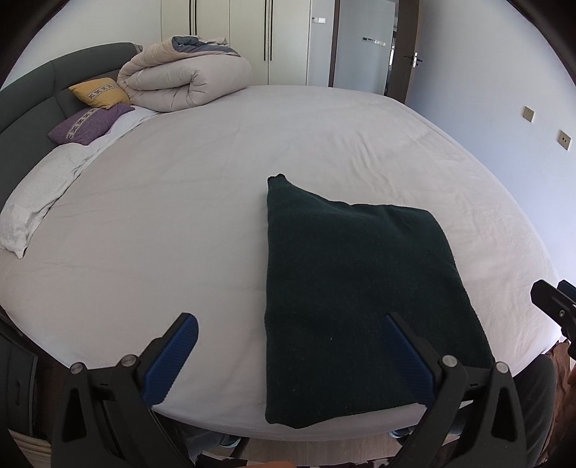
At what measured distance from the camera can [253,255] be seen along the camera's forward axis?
0.23 meters

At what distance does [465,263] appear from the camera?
0.23 metres

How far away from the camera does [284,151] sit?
404 mm

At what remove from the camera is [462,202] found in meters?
0.32

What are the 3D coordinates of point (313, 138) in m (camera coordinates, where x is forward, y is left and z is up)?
(0.455, -0.059, 0.251)

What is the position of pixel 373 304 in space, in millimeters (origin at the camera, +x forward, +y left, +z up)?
(184, -77, -50)

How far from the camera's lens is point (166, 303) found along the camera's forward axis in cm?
19.2

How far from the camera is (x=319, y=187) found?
322 mm

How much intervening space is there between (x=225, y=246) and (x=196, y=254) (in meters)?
0.04

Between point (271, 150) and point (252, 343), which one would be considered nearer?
point (252, 343)

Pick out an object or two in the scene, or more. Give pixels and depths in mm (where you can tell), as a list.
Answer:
- rolled duvet (184, 81): 703 mm
- yellow cushion (99, 93)
- headboard (32, 97)
- folded dark green garment (360, 288): 195 mm
- bed sheet (180, 234): 254 mm

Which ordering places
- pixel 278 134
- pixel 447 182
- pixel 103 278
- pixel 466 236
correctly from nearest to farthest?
pixel 103 278 < pixel 466 236 < pixel 447 182 < pixel 278 134

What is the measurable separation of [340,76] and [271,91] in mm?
2038

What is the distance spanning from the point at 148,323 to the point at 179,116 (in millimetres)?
801

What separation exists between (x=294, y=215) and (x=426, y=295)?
170 millimetres

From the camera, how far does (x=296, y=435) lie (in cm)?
12.4

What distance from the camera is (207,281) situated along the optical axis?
211 millimetres

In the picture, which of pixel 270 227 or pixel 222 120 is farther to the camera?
pixel 222 120
